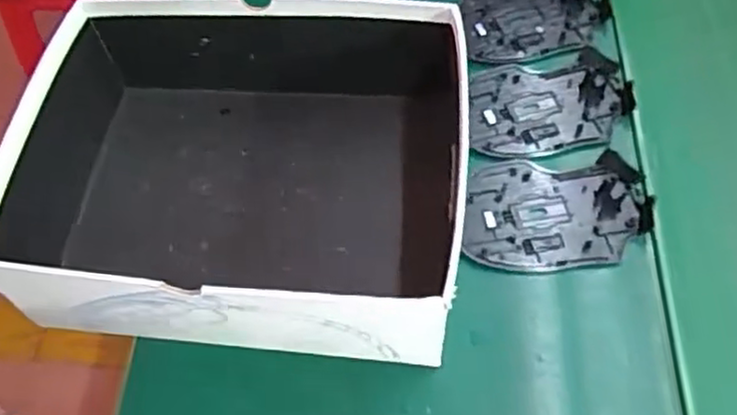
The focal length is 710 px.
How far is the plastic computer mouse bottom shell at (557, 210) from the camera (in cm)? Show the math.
Opposite edges: (464, 224), (653, 201)
Real size ≈ 11.5 cm
Apparent size = sqrt((653 - 464)^2 + (224 - 201)^2) = 190 px
Depth = focal length * real size / apparent size = 710 * 11.5 / 190 = 43.0 cm
